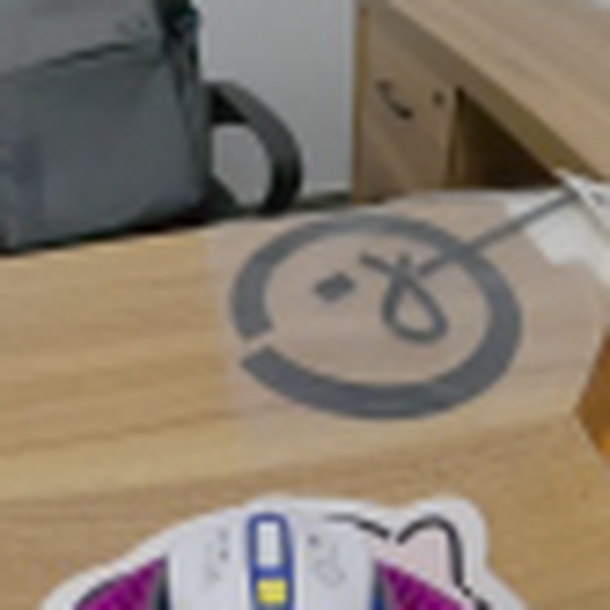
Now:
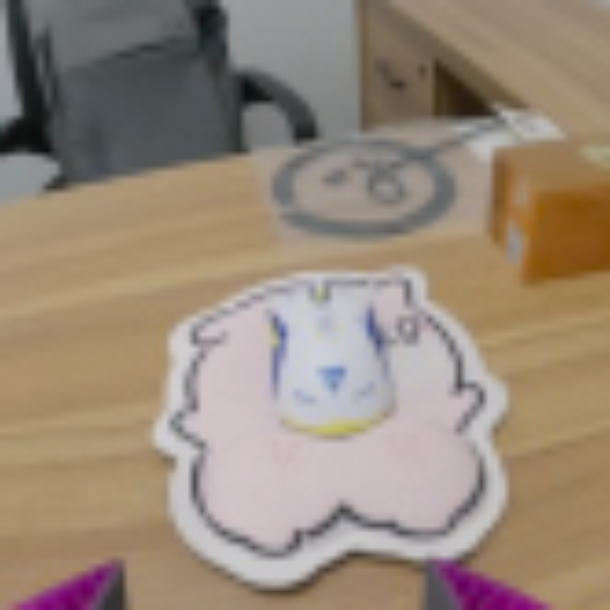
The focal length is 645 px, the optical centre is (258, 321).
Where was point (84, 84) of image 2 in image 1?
[20, 94]
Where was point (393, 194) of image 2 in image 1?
[423, 326]
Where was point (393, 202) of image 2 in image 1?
[424, 340]
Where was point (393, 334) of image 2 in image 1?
out of view
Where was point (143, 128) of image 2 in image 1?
[87, 152]
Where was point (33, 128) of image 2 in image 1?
out of view
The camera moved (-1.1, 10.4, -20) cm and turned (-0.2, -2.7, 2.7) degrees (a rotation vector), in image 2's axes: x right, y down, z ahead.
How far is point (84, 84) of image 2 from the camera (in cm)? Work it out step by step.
In image 1: (20, 94)
Lens distortion: too large to triangulate
Depth ≈ 105.0 cm
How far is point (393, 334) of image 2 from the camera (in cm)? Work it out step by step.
In image 1: out of view, so can't triangulate
Depth ≈ 39.8 cm
